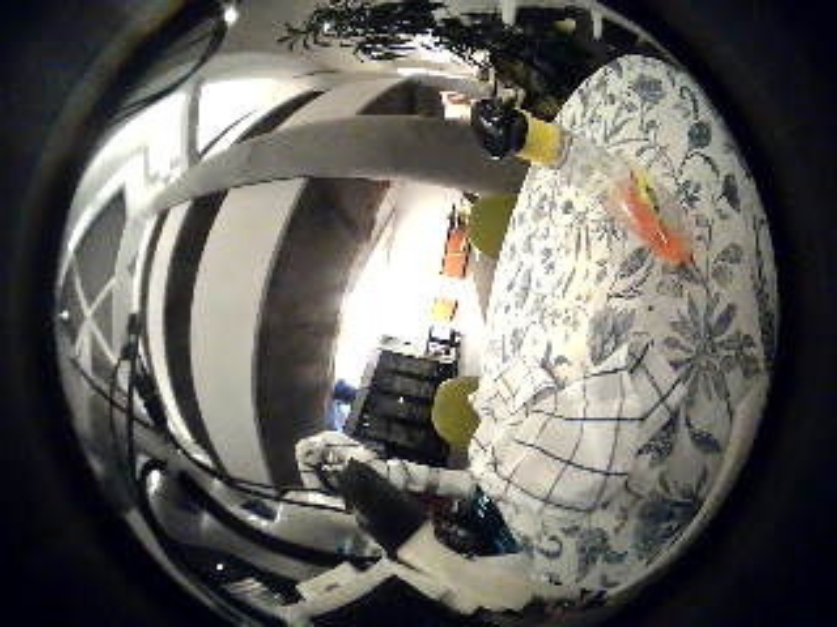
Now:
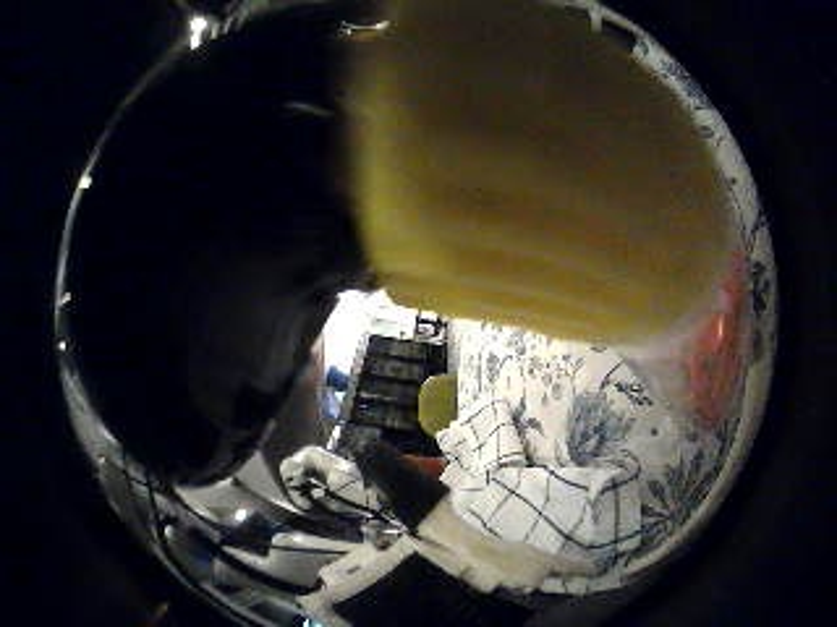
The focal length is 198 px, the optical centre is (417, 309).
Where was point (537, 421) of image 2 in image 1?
[563, 357]
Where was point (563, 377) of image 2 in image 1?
[579, 312]
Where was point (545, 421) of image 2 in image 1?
[570, 353]
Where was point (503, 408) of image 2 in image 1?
[531, 359]
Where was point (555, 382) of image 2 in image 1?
[573, 319]
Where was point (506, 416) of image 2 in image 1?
[535, 363]
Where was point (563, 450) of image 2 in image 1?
[588, 362]
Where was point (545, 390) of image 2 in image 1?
[566, 329]
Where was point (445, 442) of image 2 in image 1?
[480, 399]
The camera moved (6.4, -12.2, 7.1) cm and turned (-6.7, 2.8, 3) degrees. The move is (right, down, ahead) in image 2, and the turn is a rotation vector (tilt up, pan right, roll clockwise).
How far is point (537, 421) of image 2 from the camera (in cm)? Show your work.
Match in image 1: (563, 357)
Lens distortion: too large to triangulate
Depth ≈ 22.3 cm
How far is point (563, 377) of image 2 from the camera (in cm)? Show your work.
Match in image 1: (579, 312)
Lens distortion: too large to triangulate
Depth ≈ 19.8 cm
